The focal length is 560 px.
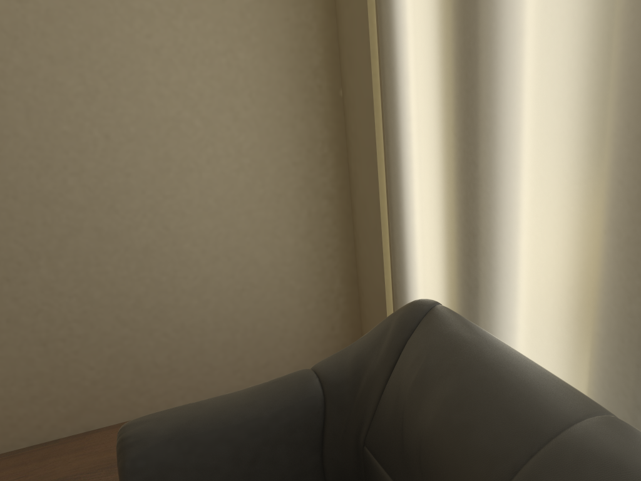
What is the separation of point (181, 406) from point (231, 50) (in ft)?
4.57

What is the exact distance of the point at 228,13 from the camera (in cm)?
217

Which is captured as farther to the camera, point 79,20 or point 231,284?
point 231,284

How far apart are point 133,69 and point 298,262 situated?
3.51ft

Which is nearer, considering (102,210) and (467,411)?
(467,411)

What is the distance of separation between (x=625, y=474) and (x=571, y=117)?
0.66 metres

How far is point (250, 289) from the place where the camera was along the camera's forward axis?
2.53 meters

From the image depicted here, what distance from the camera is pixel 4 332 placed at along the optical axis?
226cm

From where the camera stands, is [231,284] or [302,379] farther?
[231,284]

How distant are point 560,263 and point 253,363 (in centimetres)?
175

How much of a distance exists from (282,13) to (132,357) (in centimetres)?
160

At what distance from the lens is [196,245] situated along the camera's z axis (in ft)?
7.87

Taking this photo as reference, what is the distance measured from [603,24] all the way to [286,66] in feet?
4.92

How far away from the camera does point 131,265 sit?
2.34m

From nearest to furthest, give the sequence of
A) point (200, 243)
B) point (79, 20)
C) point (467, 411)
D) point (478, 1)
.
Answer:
point (467, 411)
point (478, 1)
point (79, 20)
point (200, 243)

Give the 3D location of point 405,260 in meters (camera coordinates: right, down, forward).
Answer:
(0.31, 0.07, 2.03)

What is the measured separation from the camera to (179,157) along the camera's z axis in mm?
2273

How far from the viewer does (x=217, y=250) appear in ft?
7.98

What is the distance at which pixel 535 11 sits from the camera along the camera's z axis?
114 centimetres

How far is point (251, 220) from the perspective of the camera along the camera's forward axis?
2.44 metres

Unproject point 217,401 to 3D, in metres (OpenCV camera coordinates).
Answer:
(-0.28, 0.44, 1.51)

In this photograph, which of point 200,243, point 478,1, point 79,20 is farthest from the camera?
point 200,243

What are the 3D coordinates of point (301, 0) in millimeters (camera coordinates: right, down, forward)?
(-77, -965, 2238)
